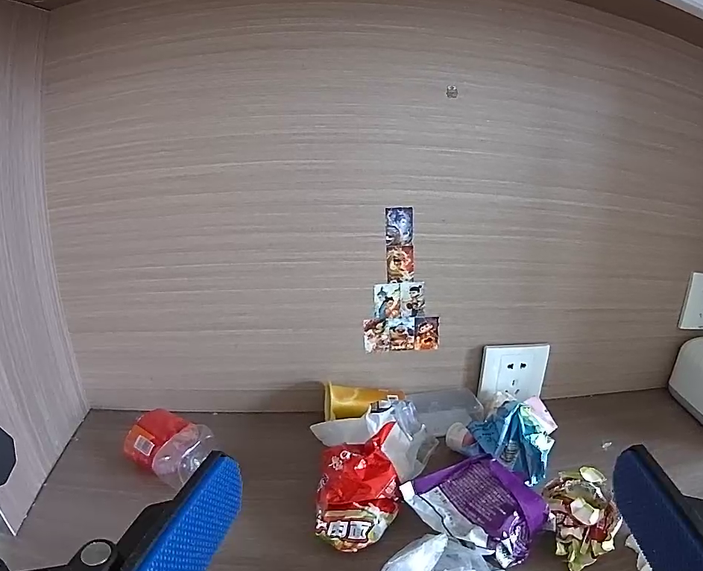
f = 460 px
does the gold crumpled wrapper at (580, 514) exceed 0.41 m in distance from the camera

No

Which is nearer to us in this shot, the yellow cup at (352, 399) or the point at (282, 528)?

The point at (282, 528) is the nearer one.

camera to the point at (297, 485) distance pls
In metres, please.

Roughly 0.418 m from the viewpoint.

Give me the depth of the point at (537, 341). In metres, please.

Maybe 0.519 m.

